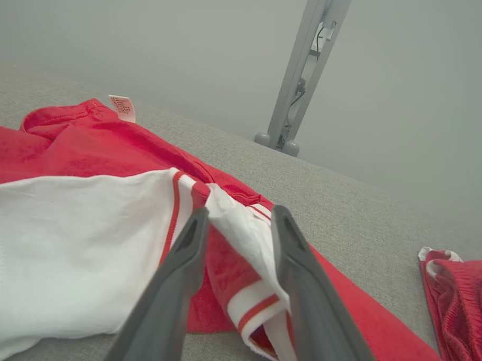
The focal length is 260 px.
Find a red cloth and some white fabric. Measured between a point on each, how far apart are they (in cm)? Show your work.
Red cloth: at (72, 140), depth ~ 18.4 cm
White fabric: at (68, 232), depth ~ 13.7 cm
Offset across the image ~ 6.4 cm
Depth offset = 18.4 - 13.7 = 4.7 cm
Distance = sqrt(offset across the image**2 + depth offset**2) = sqrt(6.4**2 + 4.7**2) = 7.9 cm
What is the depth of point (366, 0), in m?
0.438
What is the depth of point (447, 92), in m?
0.479
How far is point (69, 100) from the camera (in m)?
0.331
